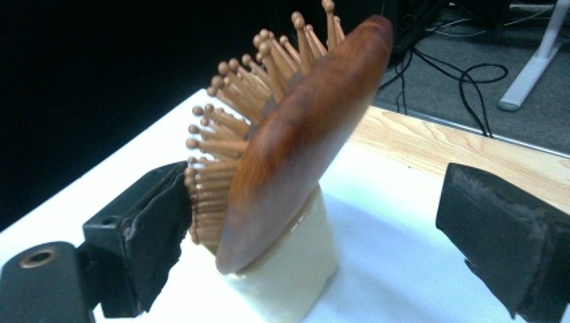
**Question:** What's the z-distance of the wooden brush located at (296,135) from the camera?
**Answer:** 3.1 inches.

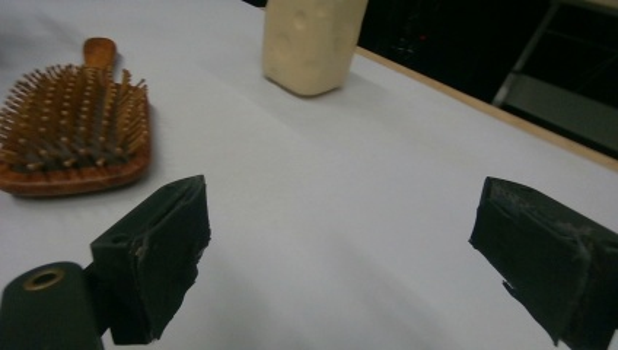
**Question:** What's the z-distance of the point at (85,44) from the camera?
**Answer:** 12.8 inches.

